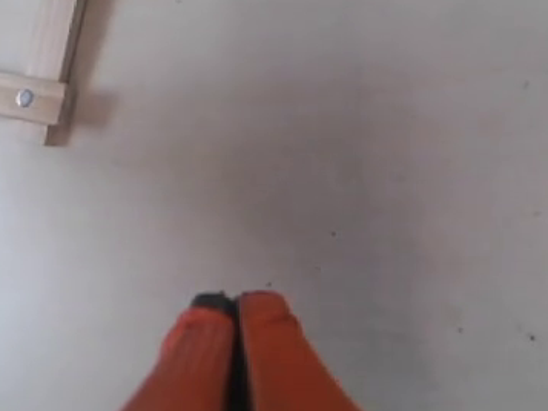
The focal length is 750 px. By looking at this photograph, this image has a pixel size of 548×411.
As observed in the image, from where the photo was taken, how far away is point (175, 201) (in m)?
0.302

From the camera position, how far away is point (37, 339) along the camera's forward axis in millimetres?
309

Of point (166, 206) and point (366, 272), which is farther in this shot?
point (166, 206)

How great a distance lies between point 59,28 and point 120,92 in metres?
0.039

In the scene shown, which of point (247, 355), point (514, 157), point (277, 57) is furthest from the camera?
point (277, 57)

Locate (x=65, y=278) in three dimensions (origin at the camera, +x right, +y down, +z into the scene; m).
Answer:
(-0.085, 0.030, 0.310)

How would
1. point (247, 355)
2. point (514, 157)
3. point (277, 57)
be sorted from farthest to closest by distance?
point (277, 57)
point (514, 157)
point (247, 355)

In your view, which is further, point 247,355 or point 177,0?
point 177,0

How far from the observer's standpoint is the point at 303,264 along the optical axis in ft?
0.939

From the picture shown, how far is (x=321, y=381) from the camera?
92 millimetres

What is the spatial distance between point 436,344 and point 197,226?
0.325 ft

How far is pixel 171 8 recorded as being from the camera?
0.313 metres

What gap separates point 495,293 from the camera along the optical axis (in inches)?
10.57

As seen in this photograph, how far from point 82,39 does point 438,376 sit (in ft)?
0.651

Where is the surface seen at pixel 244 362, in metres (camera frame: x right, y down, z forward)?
(-0.004, 0.020, 0.101)

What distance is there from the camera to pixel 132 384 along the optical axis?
0.297m

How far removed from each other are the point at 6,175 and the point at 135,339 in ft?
0.303

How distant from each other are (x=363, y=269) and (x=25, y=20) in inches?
7.30

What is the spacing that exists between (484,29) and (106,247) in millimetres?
169

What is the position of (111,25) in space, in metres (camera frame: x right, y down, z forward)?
(-0.070, -0.078, 0.319)

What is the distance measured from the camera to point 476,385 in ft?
0.874

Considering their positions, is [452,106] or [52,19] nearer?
[452,106]

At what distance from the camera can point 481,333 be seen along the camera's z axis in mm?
268
